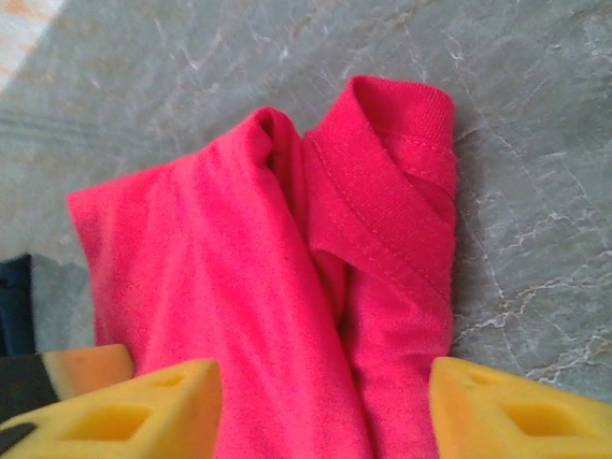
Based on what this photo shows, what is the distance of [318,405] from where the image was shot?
0.409 ft

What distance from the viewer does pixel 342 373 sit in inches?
4.91

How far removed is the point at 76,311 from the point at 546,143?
36.4 cm

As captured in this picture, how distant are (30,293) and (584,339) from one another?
0.49 m

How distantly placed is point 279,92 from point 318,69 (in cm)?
2.4

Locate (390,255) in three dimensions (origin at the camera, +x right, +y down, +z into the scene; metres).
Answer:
(0.024, 0.007, 0.120)

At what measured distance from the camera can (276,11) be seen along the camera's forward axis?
18.8 centimetres

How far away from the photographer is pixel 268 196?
13.2 centimetres

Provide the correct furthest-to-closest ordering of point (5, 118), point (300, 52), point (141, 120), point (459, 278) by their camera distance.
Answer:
point (5, 118), point (141, 120), point (300, 52), point (459, 278)

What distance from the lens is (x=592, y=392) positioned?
0.10 meters

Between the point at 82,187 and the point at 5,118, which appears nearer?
the point at 82,187

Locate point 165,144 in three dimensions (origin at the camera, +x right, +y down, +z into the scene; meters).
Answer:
(-0.085, -0.051, 0.255)

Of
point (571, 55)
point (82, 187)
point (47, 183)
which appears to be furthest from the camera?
point (47, 183)

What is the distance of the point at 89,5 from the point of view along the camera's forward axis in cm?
34.2

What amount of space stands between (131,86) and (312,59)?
17.0 cm

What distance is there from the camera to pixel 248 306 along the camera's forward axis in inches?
5.63

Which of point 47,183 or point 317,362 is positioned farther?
point 47,183

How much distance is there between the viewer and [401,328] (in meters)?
0.12

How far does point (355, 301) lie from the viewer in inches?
5.12

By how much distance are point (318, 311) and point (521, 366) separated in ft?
0.20

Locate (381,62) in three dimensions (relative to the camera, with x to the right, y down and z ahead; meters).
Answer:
(0.027, -0.060, 0.150)

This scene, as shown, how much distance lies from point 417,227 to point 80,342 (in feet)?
1.08

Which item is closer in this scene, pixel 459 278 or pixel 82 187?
pixel 459 278
